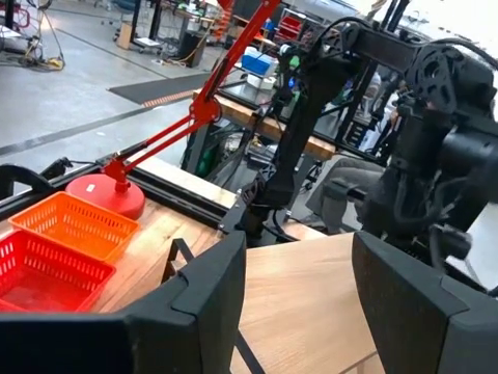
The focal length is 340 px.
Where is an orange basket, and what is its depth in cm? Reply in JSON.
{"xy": [88, 229], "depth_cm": 58.3}
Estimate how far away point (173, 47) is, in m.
5.754
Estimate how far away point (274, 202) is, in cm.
70.3
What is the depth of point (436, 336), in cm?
6.3
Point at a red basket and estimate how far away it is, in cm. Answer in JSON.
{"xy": [26, 275], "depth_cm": 47.9}
